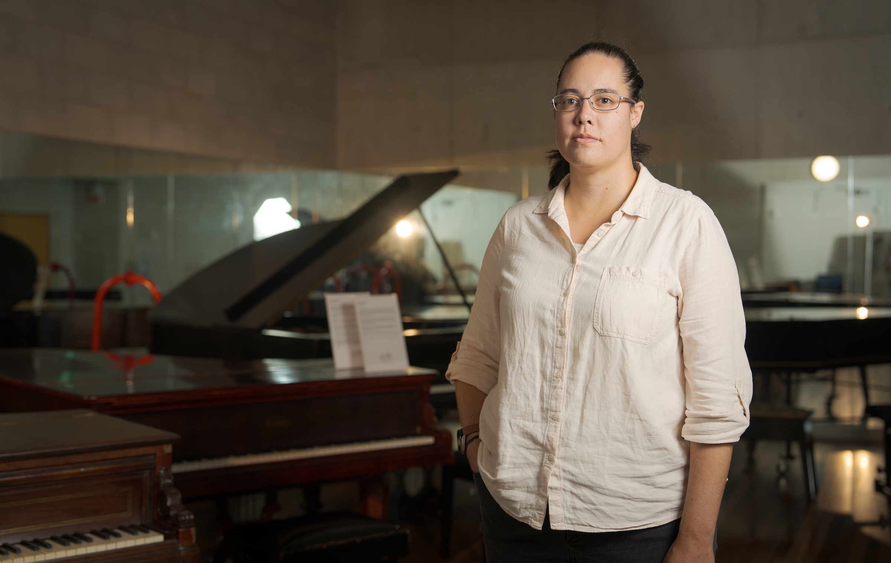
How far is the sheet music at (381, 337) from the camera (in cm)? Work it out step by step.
Edges: (375, 295), (386, 370)
Real size ≈ 29.1 cm
Size in the image = √((386 - 375)² + (370 - 295)²) = 76 px
Focal length ≈ 800 px
Distance = focal length × real size / size in the image = 800 × 29.1 / 76 = 306.3 cm
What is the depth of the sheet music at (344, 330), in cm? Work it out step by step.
Edges: (347, 293), (349, 368)
Real size ≈ 29.0 cm
Size in the image = √((349 - 347)² + (368 - 293)²) = 75 px
Distance = focal length × real size / size in the image = 800 × 29.0 / 75 = 309.3 cm
